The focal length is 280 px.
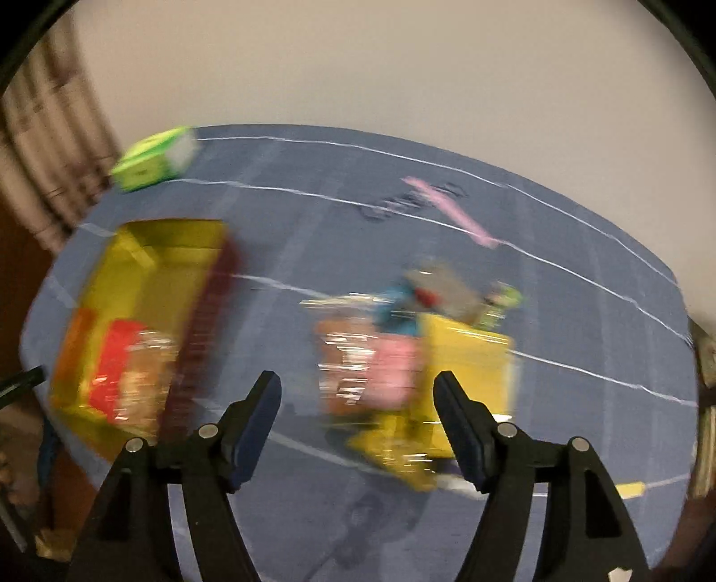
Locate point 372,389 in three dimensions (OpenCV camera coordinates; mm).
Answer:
(10, 54, 169)

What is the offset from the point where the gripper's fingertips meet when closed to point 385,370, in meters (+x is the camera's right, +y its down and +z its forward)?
(0.017, 0.005, 0.040)

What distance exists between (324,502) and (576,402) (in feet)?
0.805

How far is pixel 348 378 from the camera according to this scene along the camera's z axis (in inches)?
7.56

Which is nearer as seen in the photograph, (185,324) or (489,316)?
(185,324)

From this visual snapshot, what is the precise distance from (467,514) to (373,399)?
0.424ft

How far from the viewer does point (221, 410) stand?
195mm

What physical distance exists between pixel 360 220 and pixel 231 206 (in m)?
0.164

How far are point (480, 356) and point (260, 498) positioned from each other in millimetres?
194

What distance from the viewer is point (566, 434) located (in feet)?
0.594

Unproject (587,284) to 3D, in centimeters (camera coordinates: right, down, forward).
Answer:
(29.1, -2.5, 26.0)

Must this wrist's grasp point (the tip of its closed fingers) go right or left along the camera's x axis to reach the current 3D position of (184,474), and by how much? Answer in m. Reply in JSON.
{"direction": "left", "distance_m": 0.047}

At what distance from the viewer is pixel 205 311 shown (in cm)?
20.2

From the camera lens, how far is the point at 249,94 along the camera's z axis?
14.44 inches

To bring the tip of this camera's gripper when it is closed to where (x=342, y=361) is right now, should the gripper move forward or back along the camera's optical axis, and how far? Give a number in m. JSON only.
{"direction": "forward", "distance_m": 0.068}

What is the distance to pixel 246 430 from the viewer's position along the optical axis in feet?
0.244

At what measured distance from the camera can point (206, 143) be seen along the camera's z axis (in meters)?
0.396

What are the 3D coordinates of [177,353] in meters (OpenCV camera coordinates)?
(-0.130, 0.036, 0.168)

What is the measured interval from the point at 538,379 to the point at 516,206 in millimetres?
233

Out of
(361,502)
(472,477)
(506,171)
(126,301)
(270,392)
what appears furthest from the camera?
(506,171)

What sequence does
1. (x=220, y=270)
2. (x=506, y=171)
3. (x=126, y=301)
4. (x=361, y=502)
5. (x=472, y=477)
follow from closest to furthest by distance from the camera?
(x=472, y=477)
(x=361, y=502)
(x=220, y=270)
(x=126, y=301)
(x=506, y=171)

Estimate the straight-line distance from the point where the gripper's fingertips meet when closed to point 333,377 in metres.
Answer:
0.070

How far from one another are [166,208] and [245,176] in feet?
0.420

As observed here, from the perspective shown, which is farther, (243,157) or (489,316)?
(243,157)

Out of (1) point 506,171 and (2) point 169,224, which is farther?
(1) point 506,171

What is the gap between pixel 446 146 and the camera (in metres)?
0.365

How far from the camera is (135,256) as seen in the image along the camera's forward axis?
0.874ft
